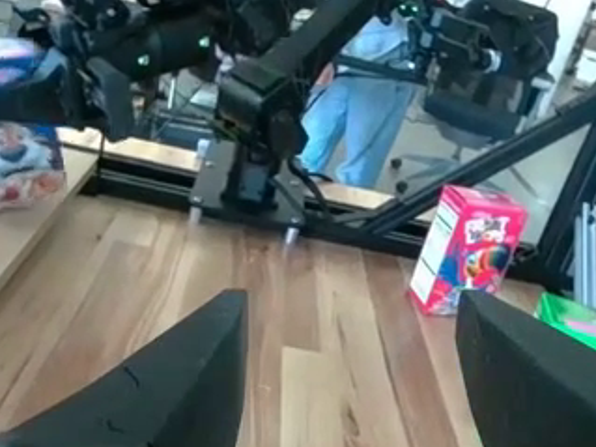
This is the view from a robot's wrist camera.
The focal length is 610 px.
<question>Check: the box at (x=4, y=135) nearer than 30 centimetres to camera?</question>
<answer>No</answer>
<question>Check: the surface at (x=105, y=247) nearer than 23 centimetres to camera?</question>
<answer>No</answer>
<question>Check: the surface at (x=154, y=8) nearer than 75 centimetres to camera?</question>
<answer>Yes</answer>
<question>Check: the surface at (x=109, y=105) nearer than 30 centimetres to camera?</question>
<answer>No</answer>
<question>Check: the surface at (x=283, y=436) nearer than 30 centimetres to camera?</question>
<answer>No</answer>
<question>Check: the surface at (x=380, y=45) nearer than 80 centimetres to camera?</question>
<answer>No</answer>
